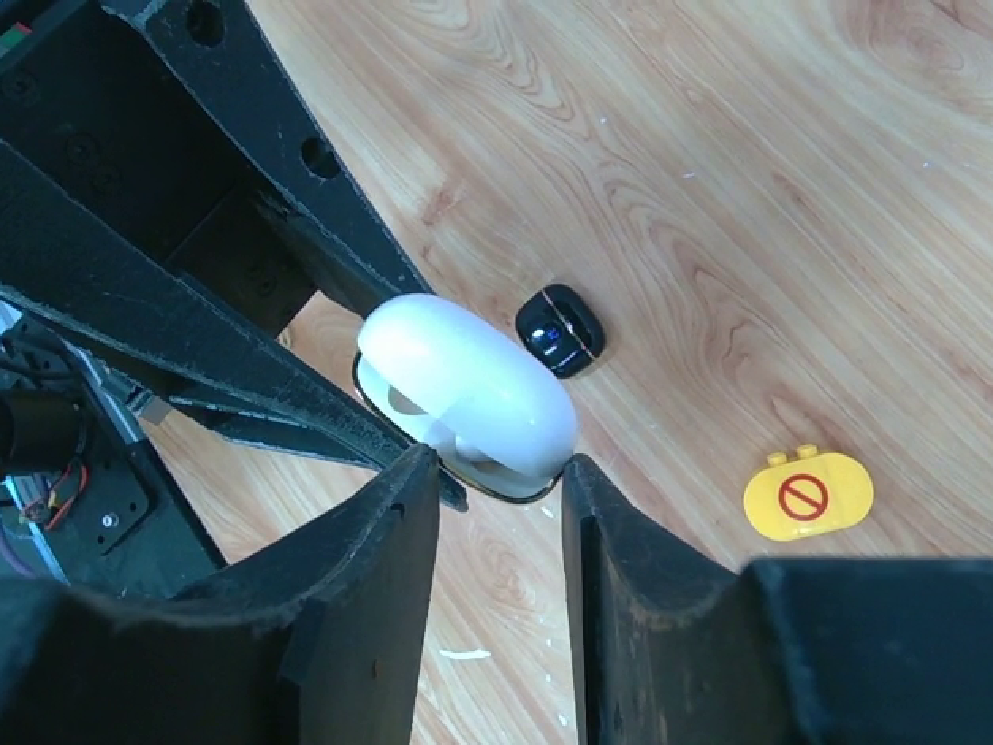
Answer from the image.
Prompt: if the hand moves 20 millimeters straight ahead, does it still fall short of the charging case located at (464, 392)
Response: Nope.

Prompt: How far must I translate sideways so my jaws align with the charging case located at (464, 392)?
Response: 7 millimeters left.

